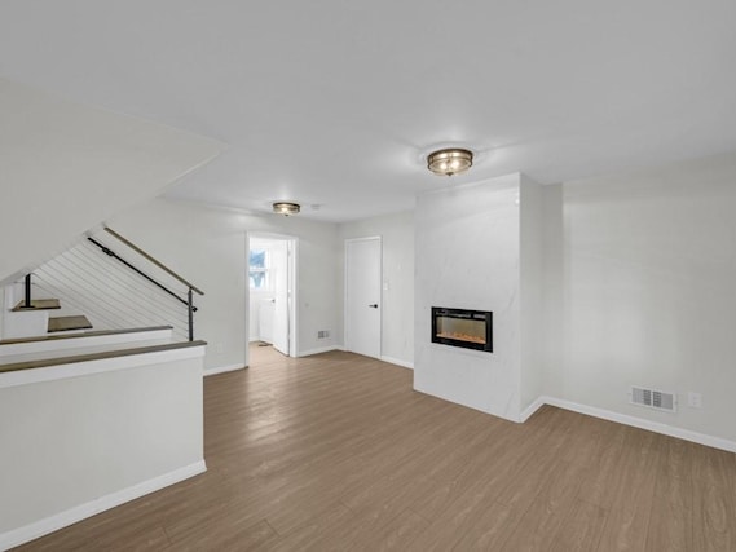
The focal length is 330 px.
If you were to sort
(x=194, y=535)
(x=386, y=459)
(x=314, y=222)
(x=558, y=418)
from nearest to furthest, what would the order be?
(x=194, y=535) → (x=386, y=459) → (x=558, y=418) → (x=314, y=222)

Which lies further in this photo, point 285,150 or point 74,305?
point 74,305

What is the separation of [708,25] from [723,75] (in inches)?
21.6

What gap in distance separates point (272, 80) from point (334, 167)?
1378mm

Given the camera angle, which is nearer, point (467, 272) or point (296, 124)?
point (296, 124)

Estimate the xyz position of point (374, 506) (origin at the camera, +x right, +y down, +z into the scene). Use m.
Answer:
(0.04, 1.45, 2.05)

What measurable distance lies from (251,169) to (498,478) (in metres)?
3.33

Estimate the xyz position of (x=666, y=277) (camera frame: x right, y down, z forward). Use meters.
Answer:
(2.70, 0.01, 2.90)

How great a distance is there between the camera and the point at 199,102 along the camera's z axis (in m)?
1.94

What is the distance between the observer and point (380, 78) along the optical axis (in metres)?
1.66

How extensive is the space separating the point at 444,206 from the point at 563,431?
2.56m

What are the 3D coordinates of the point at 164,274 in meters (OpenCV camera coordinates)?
(-2.65, -0.02, 4.29)

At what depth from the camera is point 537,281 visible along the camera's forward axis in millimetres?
3508

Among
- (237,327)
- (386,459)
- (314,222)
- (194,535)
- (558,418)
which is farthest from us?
(314,222)

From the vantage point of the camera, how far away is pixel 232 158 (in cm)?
285

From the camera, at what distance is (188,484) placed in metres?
2.28

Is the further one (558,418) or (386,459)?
(558,418)

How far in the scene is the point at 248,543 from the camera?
5.80 ft

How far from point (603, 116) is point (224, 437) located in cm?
380

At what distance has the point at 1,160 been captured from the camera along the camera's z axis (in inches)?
67.5

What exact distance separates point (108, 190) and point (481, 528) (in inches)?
117

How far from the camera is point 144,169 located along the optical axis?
83.4 inches

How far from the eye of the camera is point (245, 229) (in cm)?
510
